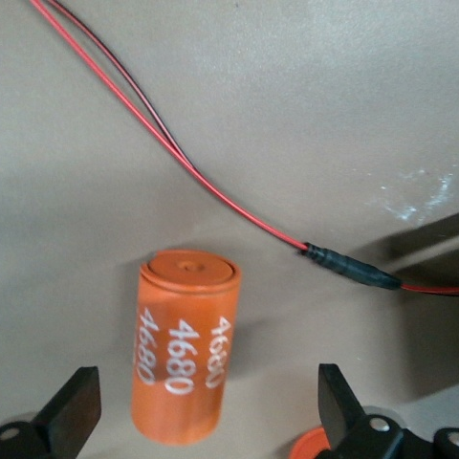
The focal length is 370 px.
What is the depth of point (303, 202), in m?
0.189
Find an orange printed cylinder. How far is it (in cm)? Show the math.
Position in the image: (182, 349)
Edge pixels: (134, 342), (231, 352)
Apparent span = √((231 − 134)² + (352 − 342)²) = 98 px
Physical span ≈ 4.4 cm
Depth = focal length × physical span / apparent span = 370 × 4.4 / 98 = 16.6 cm
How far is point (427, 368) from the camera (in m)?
0.230
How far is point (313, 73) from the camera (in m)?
0.172
